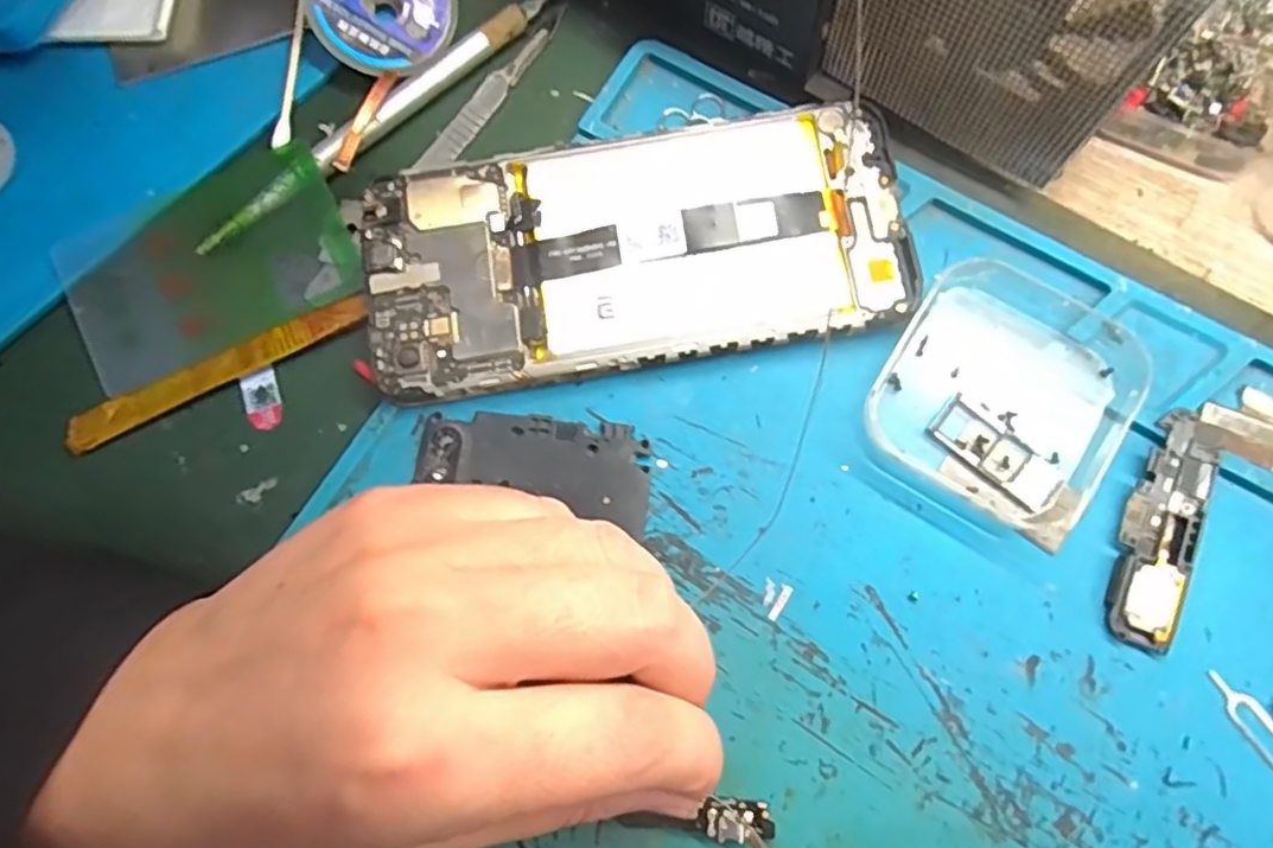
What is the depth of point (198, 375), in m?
0.217
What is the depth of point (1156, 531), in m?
0.196
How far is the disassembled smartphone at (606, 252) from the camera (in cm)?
21.7
